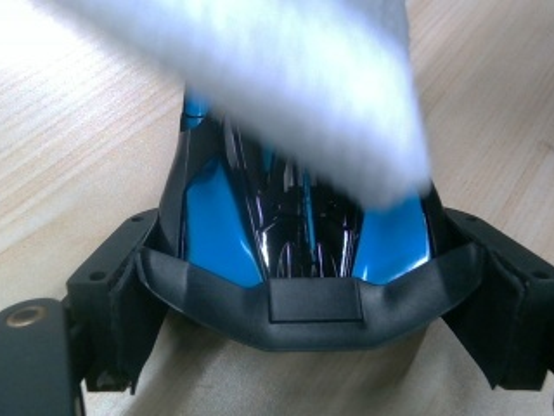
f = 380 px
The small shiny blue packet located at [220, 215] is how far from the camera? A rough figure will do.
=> 3 in
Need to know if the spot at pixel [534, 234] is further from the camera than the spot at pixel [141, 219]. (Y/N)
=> Y
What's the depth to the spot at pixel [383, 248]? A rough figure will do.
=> 3 in
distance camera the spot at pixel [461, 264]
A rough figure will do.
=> 3 in
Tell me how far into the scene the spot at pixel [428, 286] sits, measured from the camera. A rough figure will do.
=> 3 in
